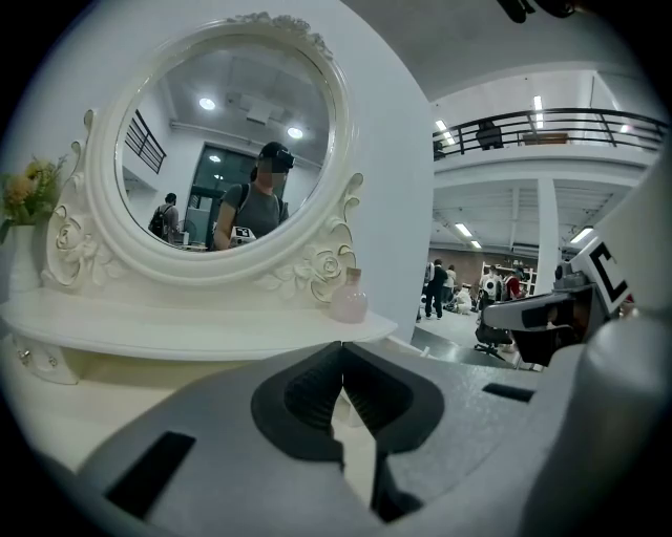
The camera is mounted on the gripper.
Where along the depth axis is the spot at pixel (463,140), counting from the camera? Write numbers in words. one hundred ninety-two centimetres
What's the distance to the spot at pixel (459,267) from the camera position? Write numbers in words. four hundred three centimetres
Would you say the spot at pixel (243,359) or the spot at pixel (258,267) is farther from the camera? the spot at pixel (258,267)
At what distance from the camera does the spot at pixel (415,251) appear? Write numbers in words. sixty centimetres
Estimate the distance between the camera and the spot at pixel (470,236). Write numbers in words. three hundred sixty-one centimetres
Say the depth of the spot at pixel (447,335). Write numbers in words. two hundred thirty-four centimetres
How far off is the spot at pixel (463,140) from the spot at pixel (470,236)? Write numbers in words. two hundred sixty-four centimetres
